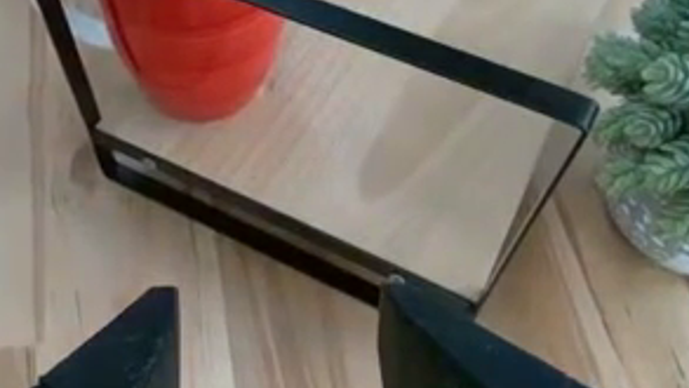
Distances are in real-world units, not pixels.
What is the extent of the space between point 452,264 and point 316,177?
0.072 metres

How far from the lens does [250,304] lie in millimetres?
369

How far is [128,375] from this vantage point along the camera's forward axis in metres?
0.073

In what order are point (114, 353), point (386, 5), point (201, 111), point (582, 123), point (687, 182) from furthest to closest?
point (386, 5)
point (201, 111)
point (687, 182)
point (582, 123)
point (114, 353)

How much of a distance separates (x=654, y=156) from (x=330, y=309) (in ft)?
0.503

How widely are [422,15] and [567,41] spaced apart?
74 millimetres

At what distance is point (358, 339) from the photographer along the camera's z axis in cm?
36.6

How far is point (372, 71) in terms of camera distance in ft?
1.296

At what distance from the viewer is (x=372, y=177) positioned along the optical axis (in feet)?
1.186

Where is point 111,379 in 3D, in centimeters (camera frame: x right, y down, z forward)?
(-2.3, 1.8, 7.2)

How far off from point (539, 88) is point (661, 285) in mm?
217

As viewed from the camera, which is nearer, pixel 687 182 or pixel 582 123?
pixel 582 123

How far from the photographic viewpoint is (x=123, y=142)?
36.1 cm

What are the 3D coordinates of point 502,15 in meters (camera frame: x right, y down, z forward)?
(0.081, -0.095, 0.423)

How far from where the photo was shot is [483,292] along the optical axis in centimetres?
33.6

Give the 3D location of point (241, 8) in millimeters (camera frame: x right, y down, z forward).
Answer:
(-39, -69, 281)

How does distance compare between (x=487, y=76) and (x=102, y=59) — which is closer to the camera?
(x=487, y=76)

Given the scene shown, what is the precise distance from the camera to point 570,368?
369 mm

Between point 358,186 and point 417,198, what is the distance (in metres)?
0.027

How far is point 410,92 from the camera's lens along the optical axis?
1.278 feet

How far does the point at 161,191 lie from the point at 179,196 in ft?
0.038

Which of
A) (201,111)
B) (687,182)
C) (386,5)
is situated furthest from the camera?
(386,5)
